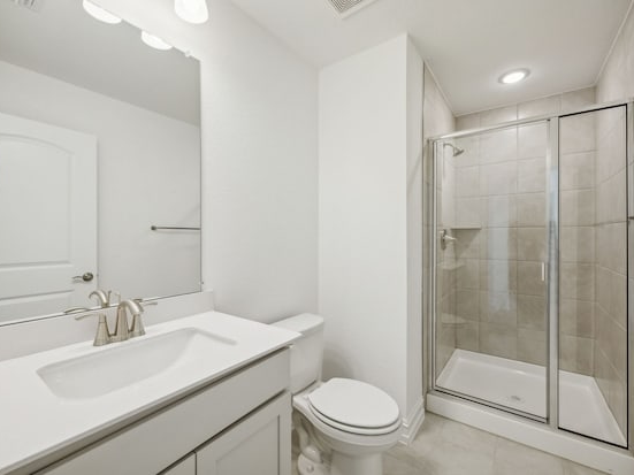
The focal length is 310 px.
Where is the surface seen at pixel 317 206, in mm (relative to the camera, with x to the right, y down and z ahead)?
(2, -213, 2157)

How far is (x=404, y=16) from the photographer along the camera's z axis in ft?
5.42

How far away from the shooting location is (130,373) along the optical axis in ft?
3.42

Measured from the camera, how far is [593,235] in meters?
1.90

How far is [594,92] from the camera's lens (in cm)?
235

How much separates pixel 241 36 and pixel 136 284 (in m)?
1.33

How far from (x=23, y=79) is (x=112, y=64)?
31cm

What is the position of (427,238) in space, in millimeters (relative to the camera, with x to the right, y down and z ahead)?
(746, 8, 2102)

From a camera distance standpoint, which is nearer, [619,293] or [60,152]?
[60,152]

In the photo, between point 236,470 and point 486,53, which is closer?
point 236,470

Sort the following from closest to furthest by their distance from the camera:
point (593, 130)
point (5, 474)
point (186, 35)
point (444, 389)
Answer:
point (5, 474), point (186, 35), point (593, 130), point (444, 389)

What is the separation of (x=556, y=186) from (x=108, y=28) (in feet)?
7.59

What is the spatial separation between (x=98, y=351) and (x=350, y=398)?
1041 mm

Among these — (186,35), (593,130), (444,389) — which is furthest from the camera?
(444,389)

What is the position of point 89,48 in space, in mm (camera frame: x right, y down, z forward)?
(-826, -685, 1159)

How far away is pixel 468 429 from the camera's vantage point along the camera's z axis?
1.86m

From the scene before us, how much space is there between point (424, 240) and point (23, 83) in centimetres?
199

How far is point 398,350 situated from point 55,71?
76.4 inches

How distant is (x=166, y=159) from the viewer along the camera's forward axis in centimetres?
138

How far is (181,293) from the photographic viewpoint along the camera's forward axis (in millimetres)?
1382

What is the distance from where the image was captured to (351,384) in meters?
1.58

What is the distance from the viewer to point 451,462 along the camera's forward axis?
1.60 meters
